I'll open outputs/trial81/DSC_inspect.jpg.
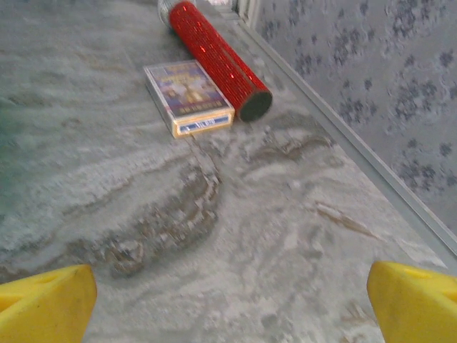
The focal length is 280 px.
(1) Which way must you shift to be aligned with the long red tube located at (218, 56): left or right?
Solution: Hmm, left.
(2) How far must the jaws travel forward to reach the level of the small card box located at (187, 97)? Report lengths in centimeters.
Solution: Approx. 19.6 cm.
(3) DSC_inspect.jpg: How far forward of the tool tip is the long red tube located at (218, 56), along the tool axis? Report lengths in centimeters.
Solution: Approximately 23.4 cm.
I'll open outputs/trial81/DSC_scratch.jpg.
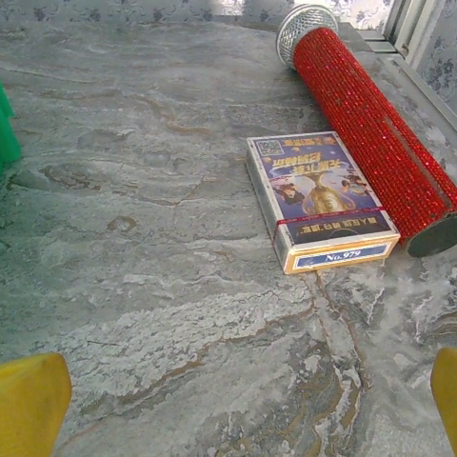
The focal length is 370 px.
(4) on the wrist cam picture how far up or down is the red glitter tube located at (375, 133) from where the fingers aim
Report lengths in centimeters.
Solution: Moving 3.1 cm up aligns it.
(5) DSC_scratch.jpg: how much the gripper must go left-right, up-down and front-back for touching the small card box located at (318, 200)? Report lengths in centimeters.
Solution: Move the gripper 3.7 cm right, 0.1 cm up and 11.5 cm forward.
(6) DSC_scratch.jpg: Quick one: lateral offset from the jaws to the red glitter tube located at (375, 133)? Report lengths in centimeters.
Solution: 7.2 cm right to line up with the red glitter tube located at (375, 133).
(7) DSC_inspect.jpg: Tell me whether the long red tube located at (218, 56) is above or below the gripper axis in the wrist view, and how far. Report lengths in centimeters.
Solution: Roughly 5.7 cm up.
